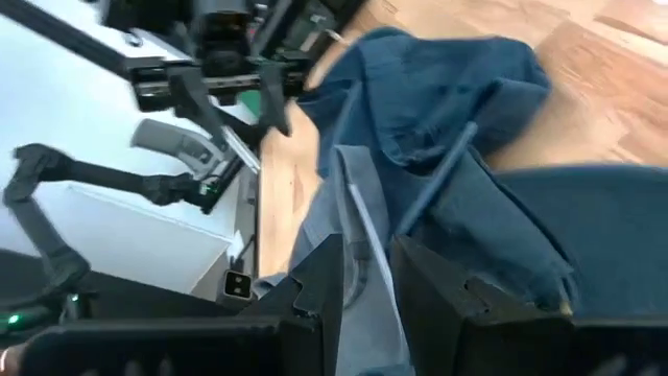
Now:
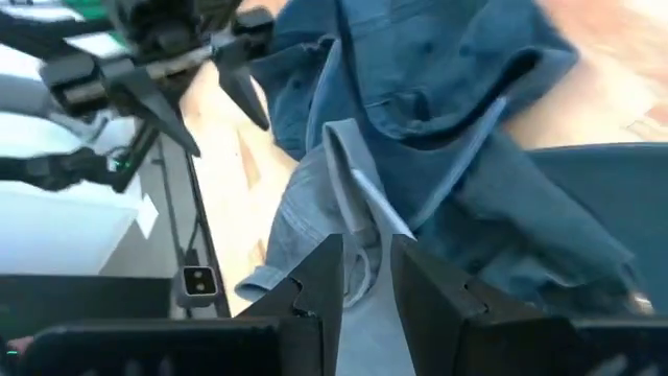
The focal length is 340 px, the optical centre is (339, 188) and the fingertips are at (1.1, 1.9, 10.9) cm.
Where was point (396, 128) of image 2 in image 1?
[402, 157]
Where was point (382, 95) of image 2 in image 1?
[395, 128]
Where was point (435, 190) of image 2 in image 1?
[414, 206]
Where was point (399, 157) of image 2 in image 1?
[403, 182]
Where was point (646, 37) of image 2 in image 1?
[623, 75]
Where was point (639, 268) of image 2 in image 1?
[575, 283]
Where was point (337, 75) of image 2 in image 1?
[358, 110]
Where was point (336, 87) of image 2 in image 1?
[356, 120]
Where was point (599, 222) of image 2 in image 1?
[546, 236]
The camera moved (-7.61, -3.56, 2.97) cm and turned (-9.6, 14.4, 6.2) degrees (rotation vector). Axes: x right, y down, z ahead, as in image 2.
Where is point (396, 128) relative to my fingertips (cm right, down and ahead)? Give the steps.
Match in image 1: (402, 157)
Lens distortion: small
Without the rotation = (402, 157) rotated by (9.6, -14.4, -6.2) degrees = (309, 97)
Disparity in x = 309 - 396 = -87 px
Pixels from centre = 309 - 339 = -30 px
Depth = (focal length * move right - pixels from centre * move ahead) / disparity = (340 * (-7.61) - (-30) * 2.97) / (-87) = (-2587.4 - (-89.1)) / (-87) = -2498.3 / (-87) = 28.7 cm
Right of the camera = (x - centre x) * depth / focal length = (396 - 339) * 28.7 / 340 = 4.8 cm
Down from the camera = (y - centre y) * depth / focal length = (128 - 188) * 28.7 / 340 = -5.1 cm
Offset = (right, down, depth) - fingertips = (4.8, -5.1, 28.7) - (1.1, 1.9, 10.9) = (3.7, -7.0, 17.8) cm
Between the fingers? no
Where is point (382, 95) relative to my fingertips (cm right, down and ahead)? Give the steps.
Match in image 1: (395, 128)
Lens distortion: small
Without the rotation = (395, 128) rotated by (9.6, -14.4, -6.2) degrees = (299, 66)
Disparity in x = 299 - 382 = -83 px
Pixels from centre = 299 - 339 = -40 px
Depth = (focal length * move right - pixels from centre * move ahead) / disparity = (340 * (-7.61) - (-40) * 2.97) / (-83) = (-2587.4 - (-118.8)) / (-83) = -2468.6 / (-83) = 29.7 cm
Right of the camera = (x - centre x) * depth / focal length = (382 - 339) * 29.7 / 340 = 3.8 cm
Down from the camera = (y - centre y) * depth / focal length = (95 - 188) * 29.7 / 340 = -8.1 cm
Offset = (right, down, depth) - fingertips = (3.8, -8.1, 29.7) - (1.1, 1.9, 10.9) = (2.7, -10.0, 18.8) cm
Between the fingers? no
